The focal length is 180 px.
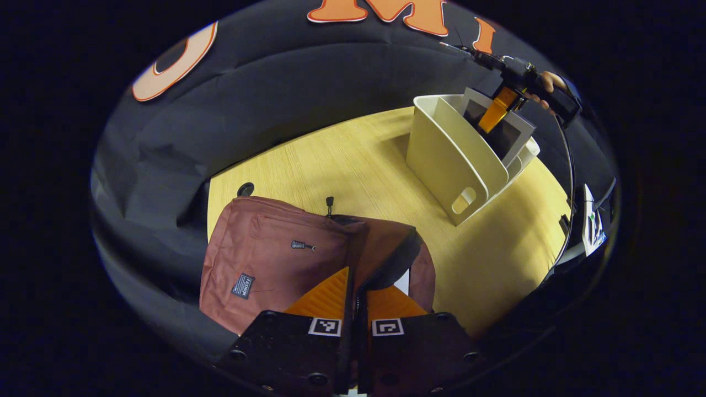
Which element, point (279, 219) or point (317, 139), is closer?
point (279, 219)

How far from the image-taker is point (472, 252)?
29.1cm

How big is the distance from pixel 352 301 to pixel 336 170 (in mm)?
357

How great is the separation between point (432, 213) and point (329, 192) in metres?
0.227

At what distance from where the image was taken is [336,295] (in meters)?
0.097

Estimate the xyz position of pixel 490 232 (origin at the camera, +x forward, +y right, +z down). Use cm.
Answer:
(30.4, 31.7, 7.8)

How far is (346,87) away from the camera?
0.344m

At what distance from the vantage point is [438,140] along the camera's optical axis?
0.866ft

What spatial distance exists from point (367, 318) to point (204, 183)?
0.634m

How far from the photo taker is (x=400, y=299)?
0.092 metres

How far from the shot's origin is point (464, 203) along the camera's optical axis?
331 mm

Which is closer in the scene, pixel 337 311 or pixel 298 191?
pixel 337 311

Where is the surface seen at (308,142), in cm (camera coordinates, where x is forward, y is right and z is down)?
(46.8, -12.4, -19.6)

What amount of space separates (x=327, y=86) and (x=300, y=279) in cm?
44.4

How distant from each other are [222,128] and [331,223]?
1.205 feet

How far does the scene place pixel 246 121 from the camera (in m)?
0.321

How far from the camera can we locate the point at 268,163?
447 millimetres

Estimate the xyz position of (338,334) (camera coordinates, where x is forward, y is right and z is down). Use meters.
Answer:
(0.056, -0.006, 0.065)

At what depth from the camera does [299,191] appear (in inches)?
15.48

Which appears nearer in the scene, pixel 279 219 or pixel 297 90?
pixel 279 219

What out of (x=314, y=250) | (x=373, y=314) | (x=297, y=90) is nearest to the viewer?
(x=373, y=314)

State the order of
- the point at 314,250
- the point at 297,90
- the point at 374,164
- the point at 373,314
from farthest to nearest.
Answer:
the point at 374,164, the point at 297,90, the point at 314,250, the point at 373,314

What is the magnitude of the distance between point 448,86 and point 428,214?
528mm
